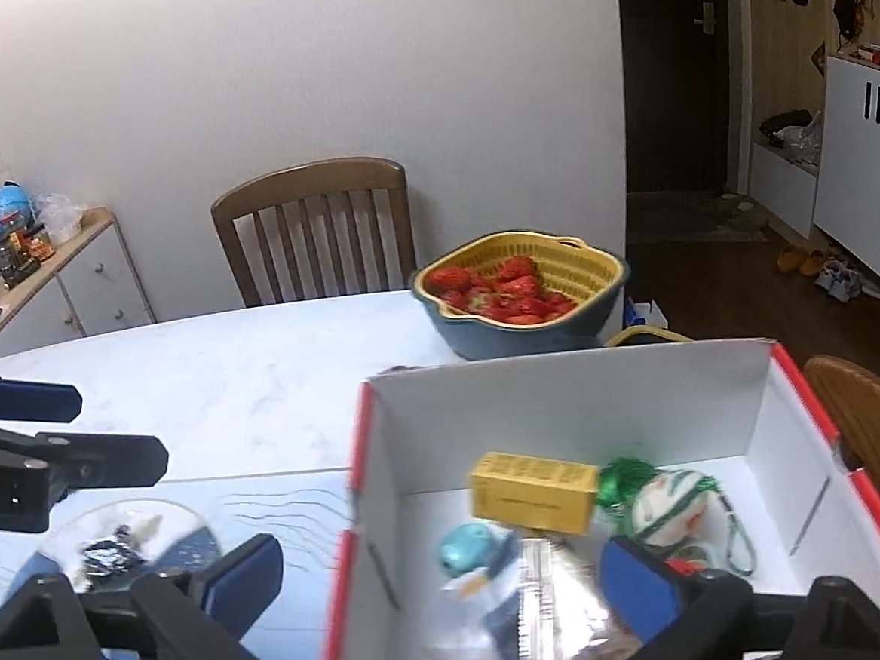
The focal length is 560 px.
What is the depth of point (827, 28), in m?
1.479
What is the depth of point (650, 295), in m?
2.031
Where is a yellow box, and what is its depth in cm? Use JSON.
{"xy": [522, 491], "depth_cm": 30.7}
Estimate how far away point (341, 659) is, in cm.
21.5
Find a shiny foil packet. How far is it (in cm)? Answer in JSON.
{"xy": [571, 641], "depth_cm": 26.3}
